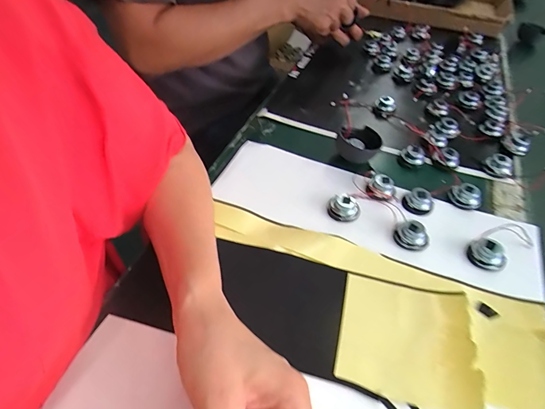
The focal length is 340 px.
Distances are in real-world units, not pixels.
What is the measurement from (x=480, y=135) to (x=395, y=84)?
188 millimetres

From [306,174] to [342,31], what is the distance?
0.379m

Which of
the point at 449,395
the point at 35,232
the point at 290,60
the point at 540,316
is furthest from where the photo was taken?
the point at 290,60

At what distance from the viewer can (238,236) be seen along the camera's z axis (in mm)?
370

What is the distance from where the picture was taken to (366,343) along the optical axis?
295 mm

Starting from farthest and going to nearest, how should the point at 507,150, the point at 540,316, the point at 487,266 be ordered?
the point at 507,150
the point at 487,266
the point at 540,316

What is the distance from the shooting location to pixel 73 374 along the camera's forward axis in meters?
0.275

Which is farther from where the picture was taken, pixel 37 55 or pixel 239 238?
pixel 239 238

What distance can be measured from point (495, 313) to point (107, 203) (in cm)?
37.0

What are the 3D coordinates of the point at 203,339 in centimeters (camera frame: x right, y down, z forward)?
(-4.3, 8.4, 21.1)

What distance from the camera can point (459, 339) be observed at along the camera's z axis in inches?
11.55

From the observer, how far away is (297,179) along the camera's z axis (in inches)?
17.49

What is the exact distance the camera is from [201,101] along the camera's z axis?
0.691 m

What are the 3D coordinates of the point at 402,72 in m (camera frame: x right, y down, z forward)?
(0.245, -0.248, 0.640)

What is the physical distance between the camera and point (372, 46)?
2.334 feet

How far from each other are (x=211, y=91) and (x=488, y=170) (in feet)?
1.684

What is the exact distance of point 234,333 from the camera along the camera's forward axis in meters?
0.222

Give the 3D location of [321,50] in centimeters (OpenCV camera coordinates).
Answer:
(10.3, -32.2, 71.3)

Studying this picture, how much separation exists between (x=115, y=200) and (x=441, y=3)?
1019mm

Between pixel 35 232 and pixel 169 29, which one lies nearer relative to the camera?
pixel 35 232

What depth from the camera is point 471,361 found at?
0.278 m

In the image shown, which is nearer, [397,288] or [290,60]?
[397,288]

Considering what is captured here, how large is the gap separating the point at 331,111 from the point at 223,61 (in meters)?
0.267
